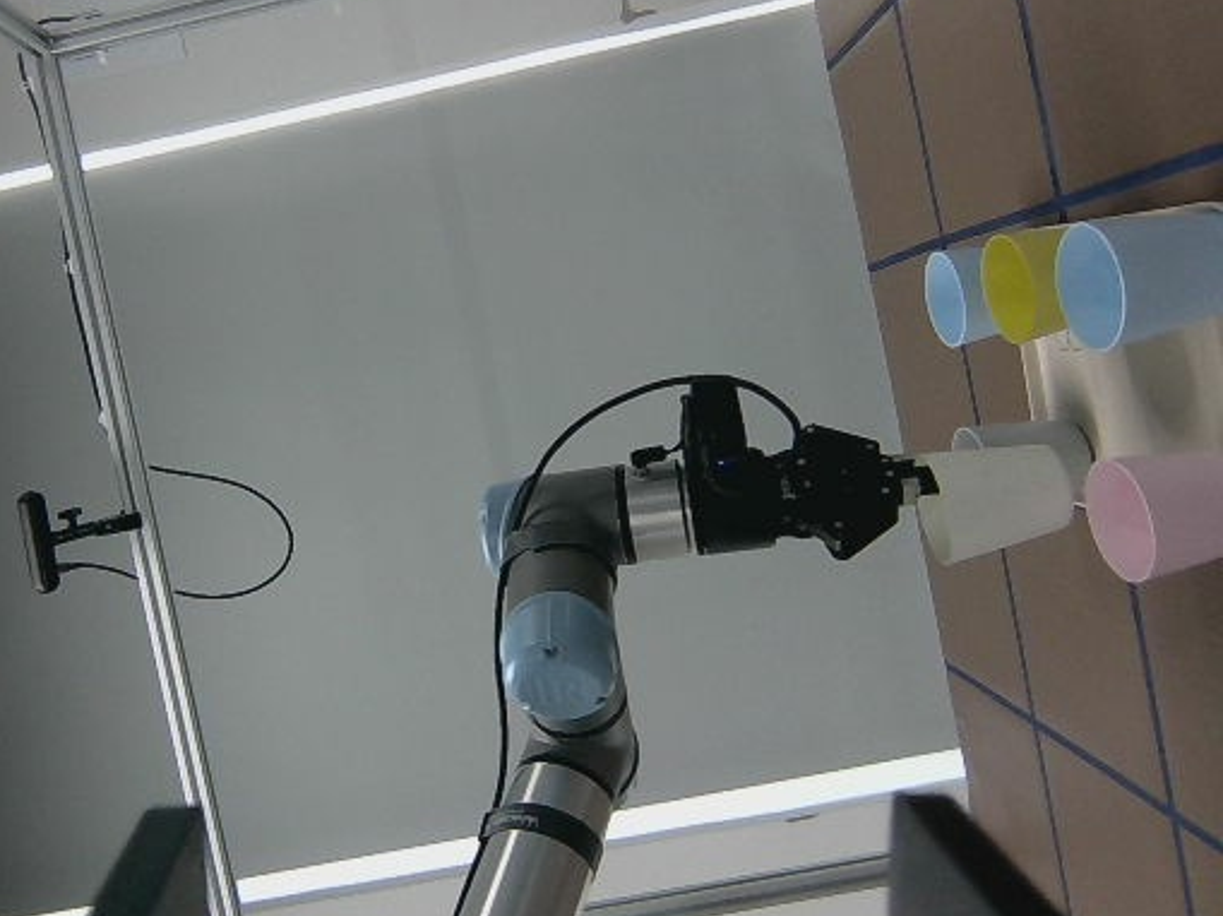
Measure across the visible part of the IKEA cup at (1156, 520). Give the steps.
Physical size ≈ 7.1 cm
Edges: (1152, 455), (1160, 575)
Size in pixels = √((1160 − 1152)² + (575 − 455)²) = 120 px
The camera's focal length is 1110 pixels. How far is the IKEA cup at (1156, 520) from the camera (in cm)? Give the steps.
Depth = focal length × physical size ÷ size in pixels = 1110 × 7.1 ÷ 120 = 65.7 cm
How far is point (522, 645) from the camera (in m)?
0.714
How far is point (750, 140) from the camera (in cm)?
219.4
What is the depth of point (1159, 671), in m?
0.833
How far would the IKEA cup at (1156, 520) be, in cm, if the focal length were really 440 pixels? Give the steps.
Depth = focal length × physical size ÷ size in pixels = 440 × 7.1 ÷ 120 = 26.0 cm
